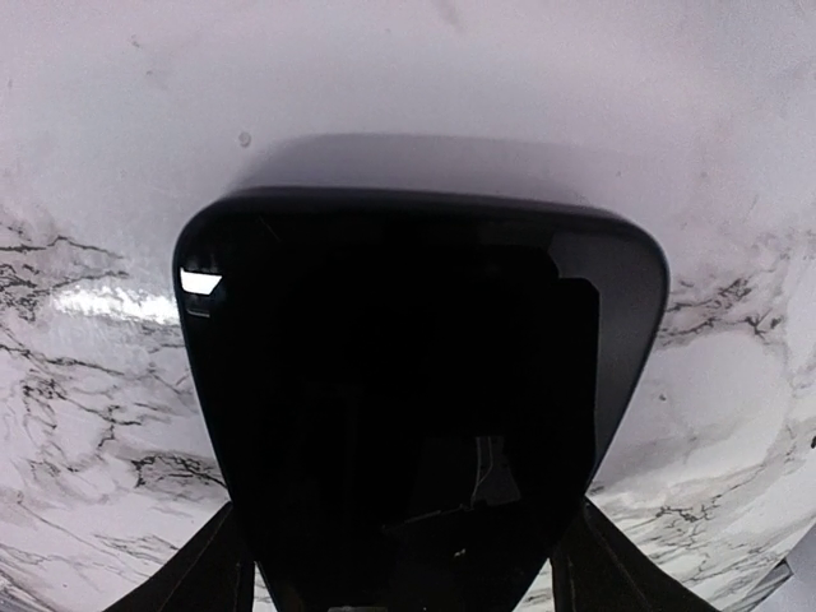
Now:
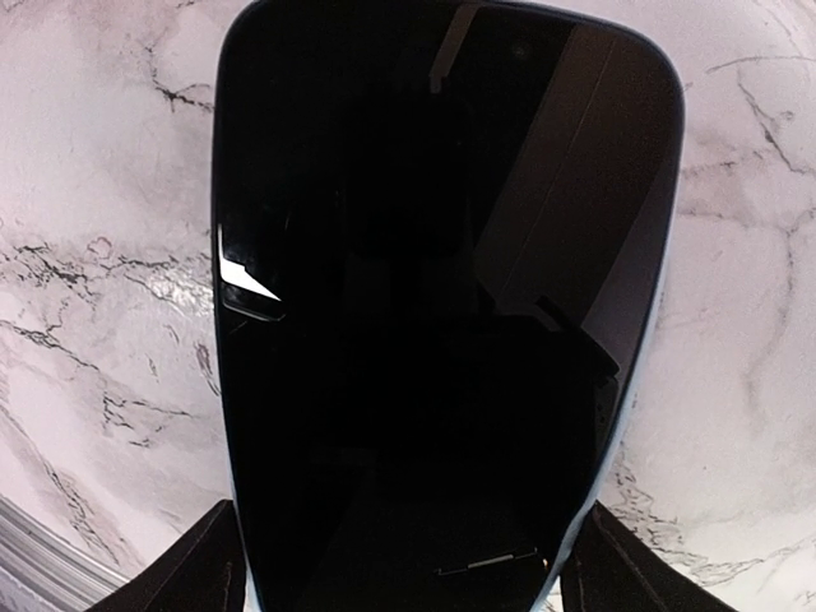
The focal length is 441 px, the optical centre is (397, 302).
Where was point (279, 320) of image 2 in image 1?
moved
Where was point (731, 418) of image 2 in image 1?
out of view
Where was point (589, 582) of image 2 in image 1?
on the gripper
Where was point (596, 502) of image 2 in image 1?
on the gripper
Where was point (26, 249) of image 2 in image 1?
out of view
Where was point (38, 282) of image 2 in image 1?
out of view
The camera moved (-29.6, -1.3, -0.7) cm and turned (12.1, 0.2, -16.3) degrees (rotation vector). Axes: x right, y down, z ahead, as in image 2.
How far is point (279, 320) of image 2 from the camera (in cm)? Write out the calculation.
In image 1: it moved, so can't triangulate
Estimated depth ~ 8.2 cm
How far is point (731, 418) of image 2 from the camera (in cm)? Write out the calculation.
In image 1: out of view, so can't triangulate
Estimated depth ~ 8.7 cm
